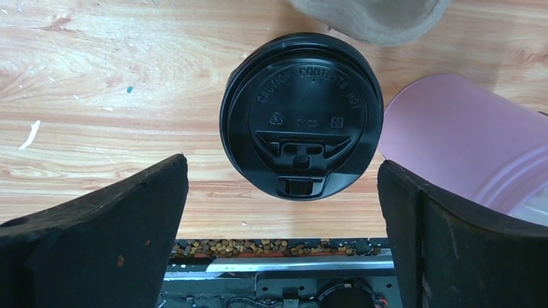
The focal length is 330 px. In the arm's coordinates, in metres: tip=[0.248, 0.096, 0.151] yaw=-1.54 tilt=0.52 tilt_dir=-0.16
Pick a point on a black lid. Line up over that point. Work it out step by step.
Black lid: at (301, 115)
Where the gripper would land: (279, 144)
Offset right in the picture ≈ 0.011 m
Offset up in the picture ≈ 0.015 m
Picture right, in the arm's axes = (cos(yaw), sin(yaw)) = (cos(-1.54), sin(-1.54)) = (0.031, -1.000)
Picture up, in the arm's axes = (-sin(yaw), cos(yaw)) = (1.000, 0.031)
Move = offset right × picture right + offset up × picture up = 0.011 × (0.031, -1.000) + 0.015 × (1.000, 0.031) = (0.015, -0.011) m
Target = tip + move = (0.248, 0.096) + (0.015, -0.011) = (0.263, 0.085) m
Length of the move = √(0.015² + (-0.011)²) = 0.019 m
Lined up to begin with (within 0.02 m)? 0.019 < 0.02, so yes
